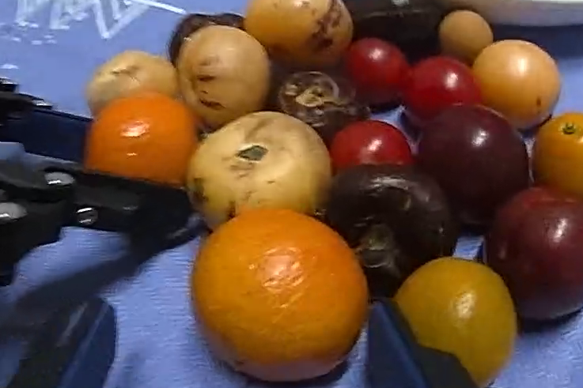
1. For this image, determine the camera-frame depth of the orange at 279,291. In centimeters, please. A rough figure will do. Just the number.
11
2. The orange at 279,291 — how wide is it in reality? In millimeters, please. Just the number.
44
